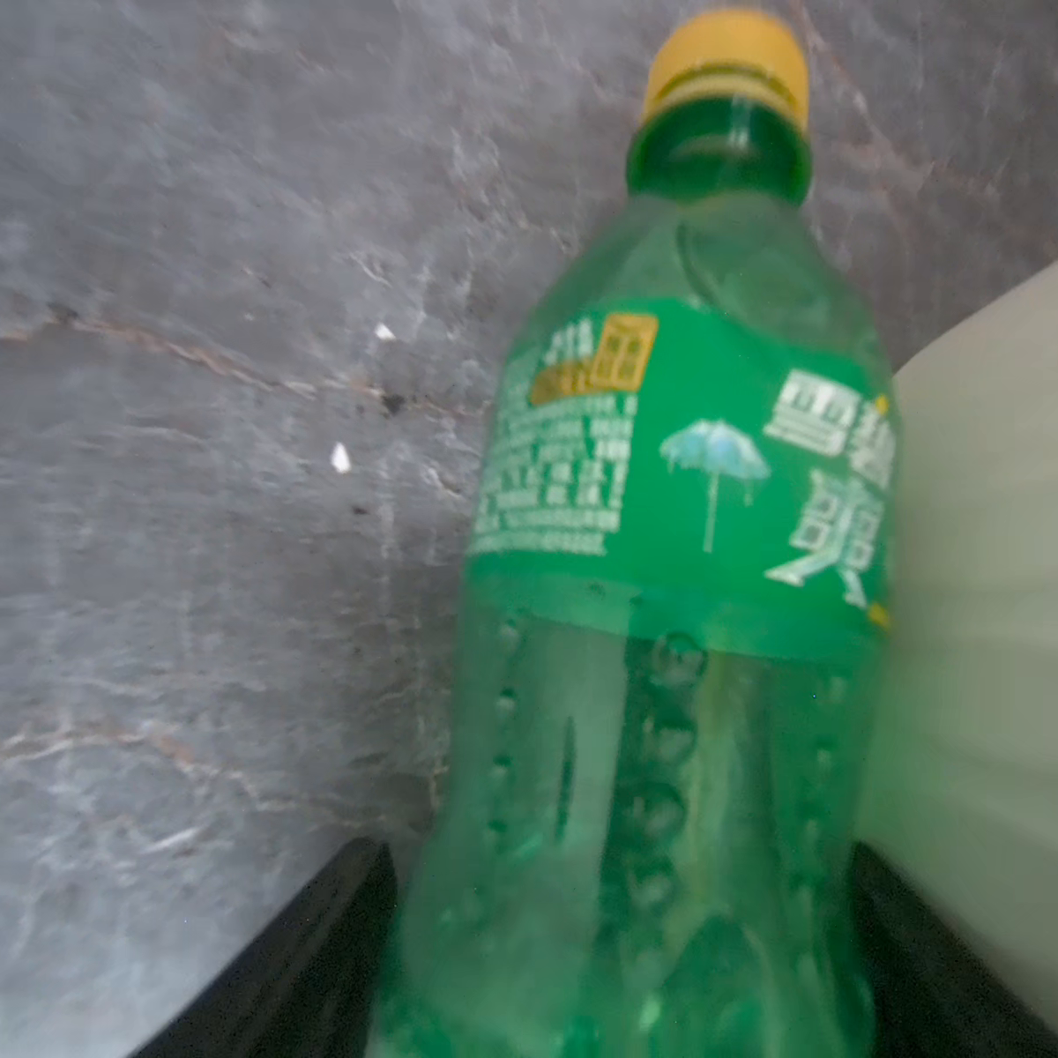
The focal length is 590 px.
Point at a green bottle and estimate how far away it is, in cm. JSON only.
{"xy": [627, 905], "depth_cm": 5.8}
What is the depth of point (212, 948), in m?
0.094
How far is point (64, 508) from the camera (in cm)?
9.6
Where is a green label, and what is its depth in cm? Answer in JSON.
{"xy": [686, 490], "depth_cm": 6.3}
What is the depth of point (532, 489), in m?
0.070
